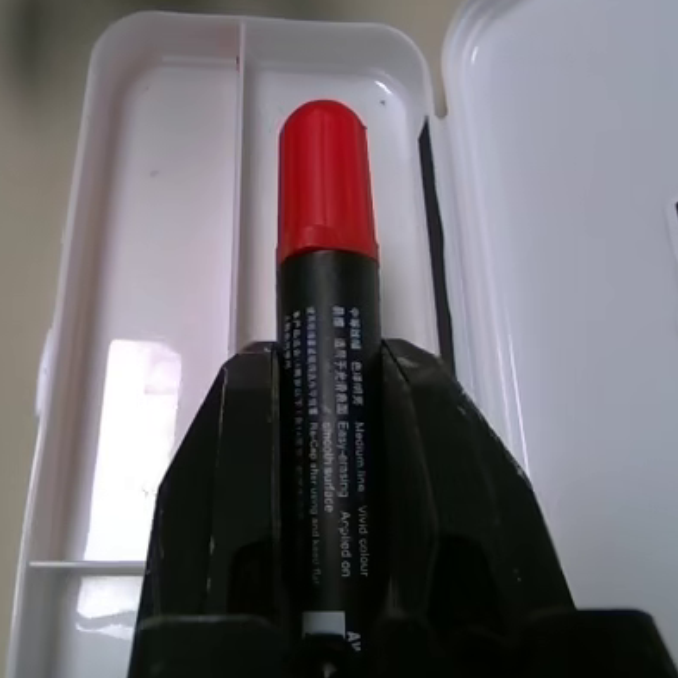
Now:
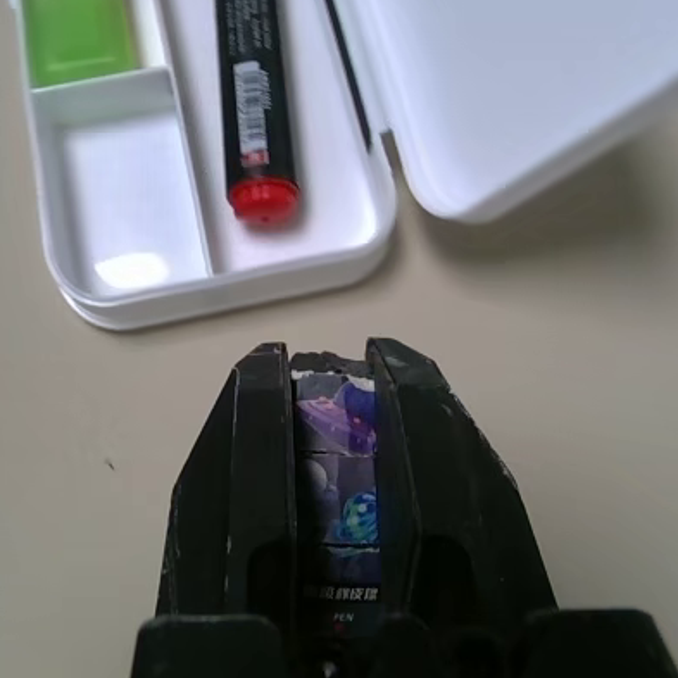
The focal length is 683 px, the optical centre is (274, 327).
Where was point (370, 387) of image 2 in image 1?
on the gripper
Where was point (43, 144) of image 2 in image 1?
[28, 626]
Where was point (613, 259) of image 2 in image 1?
out of view
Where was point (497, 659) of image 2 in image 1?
on the gripper
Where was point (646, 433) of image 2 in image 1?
out of view
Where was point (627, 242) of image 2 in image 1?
out of view
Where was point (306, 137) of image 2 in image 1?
out of view
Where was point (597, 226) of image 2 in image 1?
out of view
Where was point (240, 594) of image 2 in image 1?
on the gripper
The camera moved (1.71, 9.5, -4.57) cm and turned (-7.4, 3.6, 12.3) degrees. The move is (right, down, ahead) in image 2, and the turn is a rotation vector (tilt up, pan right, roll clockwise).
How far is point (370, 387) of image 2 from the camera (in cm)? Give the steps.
Match in image 1: it moves with the camera, so can't triangulate
Depth ≈ 10.5 cm
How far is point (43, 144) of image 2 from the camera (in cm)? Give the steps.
Match in image 1: (28, 626)
Lens distortion: small
With the camera's turn undone = (28, 626) rotated by (7.4, -3.6, -12.3) degrees = (51, 579)
Disparity in y = 579 − 144 = 435 px
Pixels from centre = 579 − 327 = 252 px
Depth = (focal length × move down − pixels from centre × move ahead) ÷ disparity = (683 × 9.5 − 252 × (-4.57)) ÷ 435 = (6488.5 − (-1151.64)) ÷ 435 = 7640.14 ÷ 435 = 17.6 cm
